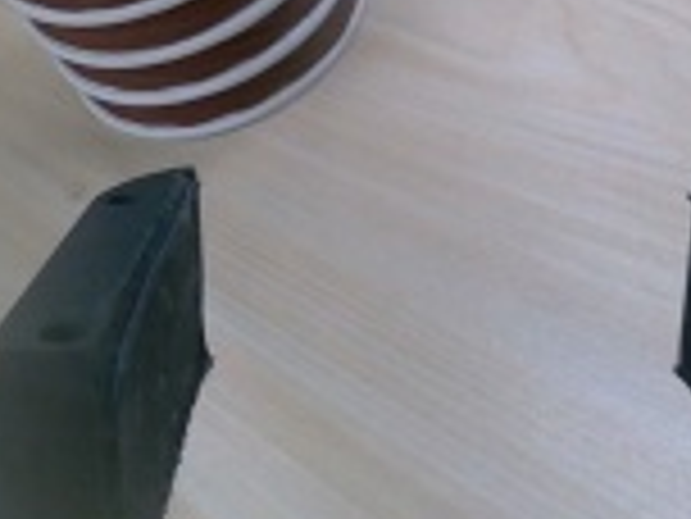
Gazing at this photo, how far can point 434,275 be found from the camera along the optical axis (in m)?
0.213

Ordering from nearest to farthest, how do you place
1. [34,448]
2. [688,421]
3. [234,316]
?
[34,448] → [688,421] → [234,316]

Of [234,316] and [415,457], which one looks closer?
[415,457]

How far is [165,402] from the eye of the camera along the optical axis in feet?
0.288

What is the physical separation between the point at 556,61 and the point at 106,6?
10.5 cm

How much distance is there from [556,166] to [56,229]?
126mm

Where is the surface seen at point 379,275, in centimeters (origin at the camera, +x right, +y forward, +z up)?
(0.8, 21.7, -0.3)

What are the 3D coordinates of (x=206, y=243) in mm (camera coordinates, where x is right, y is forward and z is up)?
(-33, 236, 4)

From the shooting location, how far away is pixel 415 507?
7.45 inches

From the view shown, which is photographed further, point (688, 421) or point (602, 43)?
point (602, 43)

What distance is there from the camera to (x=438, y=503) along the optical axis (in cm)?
18.8

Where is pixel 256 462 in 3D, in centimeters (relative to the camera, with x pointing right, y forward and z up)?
(-1.8, 20.3, -4.0)

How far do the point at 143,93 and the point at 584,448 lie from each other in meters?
0.134

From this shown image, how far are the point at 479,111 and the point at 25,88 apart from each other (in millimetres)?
137

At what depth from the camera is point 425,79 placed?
9.57 inches

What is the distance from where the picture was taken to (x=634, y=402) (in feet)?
0.613

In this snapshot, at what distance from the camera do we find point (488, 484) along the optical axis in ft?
0.615

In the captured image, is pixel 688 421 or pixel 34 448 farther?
pixel 688 421

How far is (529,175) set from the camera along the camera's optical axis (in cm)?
21.9

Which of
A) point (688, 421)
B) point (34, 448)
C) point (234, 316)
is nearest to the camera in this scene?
point (34, 448)

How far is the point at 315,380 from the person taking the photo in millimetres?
209

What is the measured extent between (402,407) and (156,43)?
100mm
